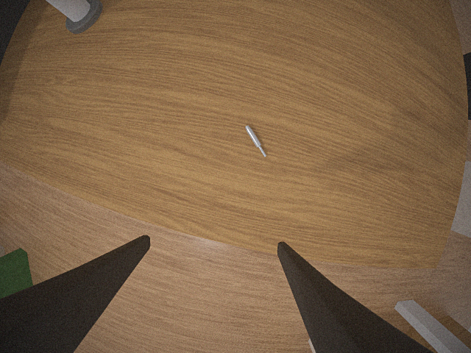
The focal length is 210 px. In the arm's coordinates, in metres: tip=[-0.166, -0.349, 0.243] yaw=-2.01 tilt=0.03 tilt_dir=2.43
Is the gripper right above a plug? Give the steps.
Plug: pixel (255, 139)
Spot straight below the gripper: (225, 193)
Gap right in the image: about 0.040 m
Gap up in the image: about 0.081 m
Image right, in the arm's axes = (cos(yaw), sin(yaw)) = (cos(-2.01), sin(-2.01)) = (-0.425, -0.905)
Image up, in the arm's axes = (-sin(yaw), cos(yaw)) = (0.905, -0.425)
Move = gap right * image right + gap up * image up = 0.040 * (-0.425, -0.905) + 0.081 * (0.905, -0.425) = (0.056, -0.071) m
Target = tip + move = (-0.166, -0.349) + (0.056, -0.071) = (-0.110, -0.420) m
Distance to move = sqrt(0.056^2 + (-0.071)^2) = 0.090 m
Lined up (within 0.02 m)? 0.090 >= 0.02, so no
